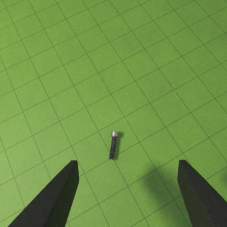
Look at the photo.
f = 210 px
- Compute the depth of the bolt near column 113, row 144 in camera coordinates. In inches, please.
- Around 7.6 in.
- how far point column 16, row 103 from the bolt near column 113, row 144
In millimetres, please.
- 115 mm or so.
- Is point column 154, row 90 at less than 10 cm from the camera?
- no
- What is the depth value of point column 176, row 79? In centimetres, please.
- Somewhere near 21.4 cm.
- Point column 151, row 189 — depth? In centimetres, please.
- It's roughly 18.0 cm from the lens.
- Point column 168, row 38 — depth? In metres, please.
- 0.232 m from the camera.
